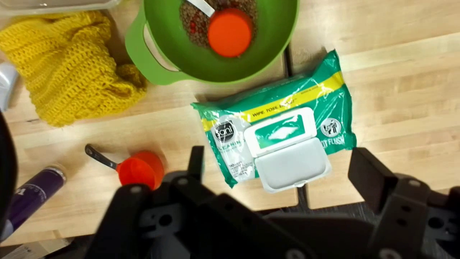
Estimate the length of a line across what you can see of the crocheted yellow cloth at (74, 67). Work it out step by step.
Actual size ≈ 16.1 cm
Endpoints: (45, 15), (102, 115)
Size in the image = sqrt((102 - 45)^2 + (115 - 15)^2) = 115 px
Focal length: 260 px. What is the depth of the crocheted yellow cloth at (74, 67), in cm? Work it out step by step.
Depth = focal length * actual size / size in the image = 260 * 16.1 / 115 = 36.4 cm
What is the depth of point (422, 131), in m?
0.461
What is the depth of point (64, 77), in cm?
36.8
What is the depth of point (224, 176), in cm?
45.5
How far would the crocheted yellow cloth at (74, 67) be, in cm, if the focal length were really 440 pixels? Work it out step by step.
Depth = focal length * actual size / size in the image = 440 * 16.1 / 115 = 61.6 cm
